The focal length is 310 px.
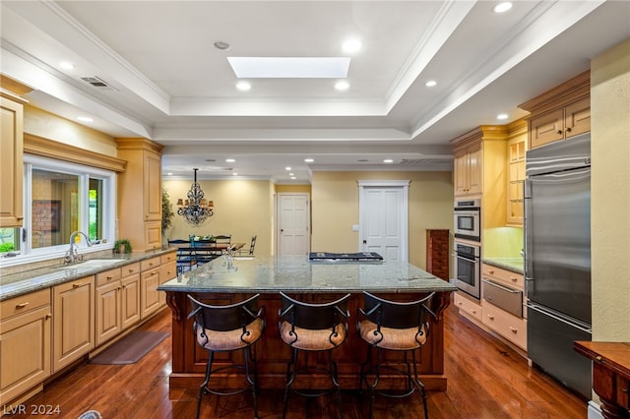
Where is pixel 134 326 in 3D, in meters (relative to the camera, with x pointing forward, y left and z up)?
(3.81, 2.21, -1.43)

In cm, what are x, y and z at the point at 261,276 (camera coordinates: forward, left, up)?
(268, 46, -58)

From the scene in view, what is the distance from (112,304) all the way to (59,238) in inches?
40.6

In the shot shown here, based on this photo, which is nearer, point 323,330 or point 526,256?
point 323,330

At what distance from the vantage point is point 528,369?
2.88m

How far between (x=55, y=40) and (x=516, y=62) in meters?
3.24

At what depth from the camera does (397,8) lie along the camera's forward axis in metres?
2.10

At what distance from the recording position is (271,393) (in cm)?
248

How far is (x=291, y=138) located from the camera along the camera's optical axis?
4.23 meters

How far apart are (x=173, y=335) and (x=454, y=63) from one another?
10.5ft

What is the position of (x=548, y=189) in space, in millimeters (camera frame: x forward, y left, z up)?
(2598, -1955, 169)

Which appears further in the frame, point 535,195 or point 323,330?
point 535,195

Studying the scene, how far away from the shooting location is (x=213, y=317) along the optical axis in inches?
81.3

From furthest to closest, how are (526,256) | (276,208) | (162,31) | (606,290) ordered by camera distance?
(276,208)
(526,256)
(162,31)
(606,290)

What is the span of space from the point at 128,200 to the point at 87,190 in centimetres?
50

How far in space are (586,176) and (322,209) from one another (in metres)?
4.52

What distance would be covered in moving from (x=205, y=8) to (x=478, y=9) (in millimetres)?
1751

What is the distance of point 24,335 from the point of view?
7.32ft

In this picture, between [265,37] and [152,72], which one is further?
[152,72]

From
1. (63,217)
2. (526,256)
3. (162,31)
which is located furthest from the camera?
(63,217)

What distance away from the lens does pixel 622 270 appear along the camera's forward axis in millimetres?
1913

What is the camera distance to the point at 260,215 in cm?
859

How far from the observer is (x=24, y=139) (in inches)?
110
